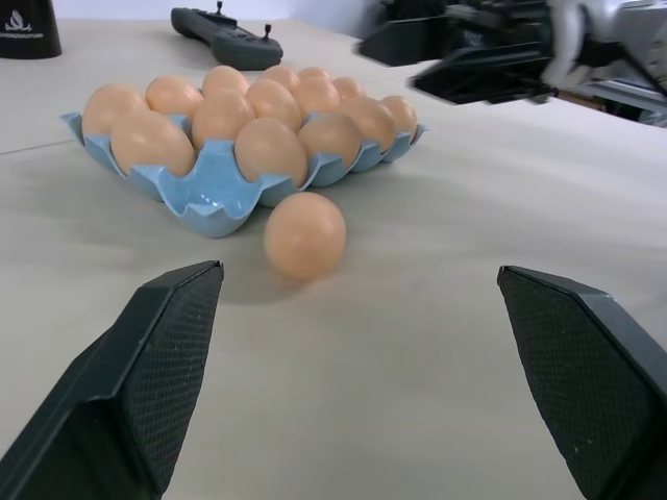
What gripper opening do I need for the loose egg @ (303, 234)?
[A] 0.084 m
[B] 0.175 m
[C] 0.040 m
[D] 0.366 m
C

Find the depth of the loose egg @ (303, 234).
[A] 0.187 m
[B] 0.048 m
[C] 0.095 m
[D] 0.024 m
A

